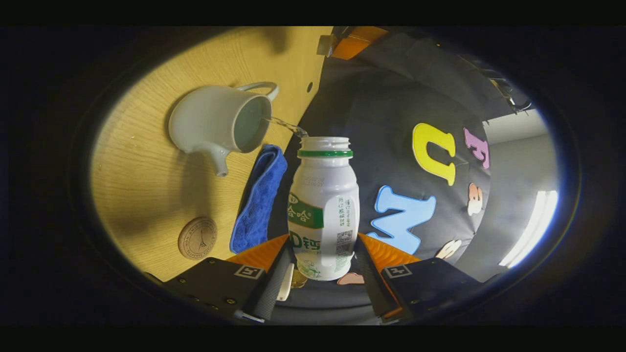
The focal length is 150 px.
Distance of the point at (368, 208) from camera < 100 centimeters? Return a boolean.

True

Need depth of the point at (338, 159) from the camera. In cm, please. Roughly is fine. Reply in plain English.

The point at (338, 159) has a depth from the camera of 10 centimeters.

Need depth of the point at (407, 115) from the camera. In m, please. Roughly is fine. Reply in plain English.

Looking through the camera, the point at (407, 115) is about 0.40 meters away.

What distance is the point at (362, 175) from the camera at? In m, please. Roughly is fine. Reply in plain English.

In this image, the depth of the point at (362, 175) is roughly 0.46 meters.

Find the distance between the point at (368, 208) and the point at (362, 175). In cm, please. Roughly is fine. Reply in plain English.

A string stretched from the point at (368, 208) to the point at (362, 175) would measure 13 centimeters.

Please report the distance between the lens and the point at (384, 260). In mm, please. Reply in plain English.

The distance from the camera to the point at (384, 260) is 85 millimeters.

